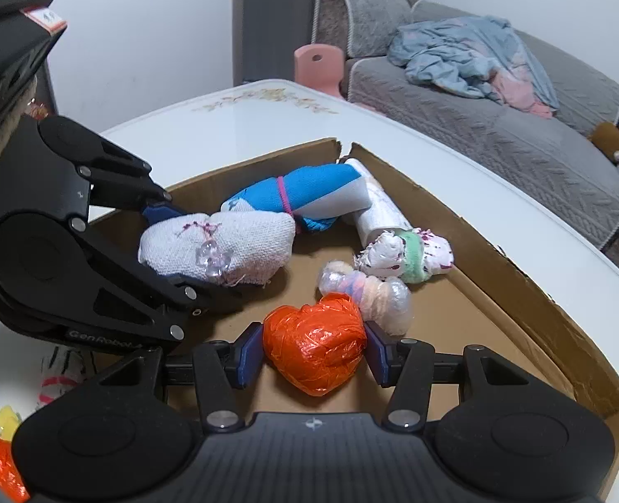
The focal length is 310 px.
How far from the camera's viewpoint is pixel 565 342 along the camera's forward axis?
0.15 metres

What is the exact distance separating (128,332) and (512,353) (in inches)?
8.89

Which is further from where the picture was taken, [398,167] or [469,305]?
[398,167]

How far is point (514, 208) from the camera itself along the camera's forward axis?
0.980ft

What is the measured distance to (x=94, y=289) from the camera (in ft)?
0.30

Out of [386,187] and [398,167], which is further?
[398,167]

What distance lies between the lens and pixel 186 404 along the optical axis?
0.439 ft

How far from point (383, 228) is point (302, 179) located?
0.06 metres

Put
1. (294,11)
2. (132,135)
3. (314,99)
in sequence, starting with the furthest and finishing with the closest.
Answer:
(294,11) > (314,99) > (132,135)

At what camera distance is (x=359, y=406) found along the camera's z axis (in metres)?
0.15

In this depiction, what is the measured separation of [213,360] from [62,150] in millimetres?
135

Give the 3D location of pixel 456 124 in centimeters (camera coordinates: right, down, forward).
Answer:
(49.7, -43.4, 89.3)

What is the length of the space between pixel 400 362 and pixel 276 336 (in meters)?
0.06

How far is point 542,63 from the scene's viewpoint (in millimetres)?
887

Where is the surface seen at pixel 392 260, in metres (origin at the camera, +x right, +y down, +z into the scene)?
(0.052, 0.005, 0.189)

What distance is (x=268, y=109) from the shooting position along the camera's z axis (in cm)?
43.2

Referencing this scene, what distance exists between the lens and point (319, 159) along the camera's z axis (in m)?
0.26

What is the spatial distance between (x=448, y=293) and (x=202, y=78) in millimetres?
1433

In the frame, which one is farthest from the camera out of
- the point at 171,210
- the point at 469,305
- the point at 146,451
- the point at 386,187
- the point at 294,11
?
the point at 294,11

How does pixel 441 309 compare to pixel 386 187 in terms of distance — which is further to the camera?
pixel 386 187

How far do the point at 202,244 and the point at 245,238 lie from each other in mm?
25

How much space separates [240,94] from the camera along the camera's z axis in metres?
0.48

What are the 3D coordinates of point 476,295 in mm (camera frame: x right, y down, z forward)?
(123, 32, 202)
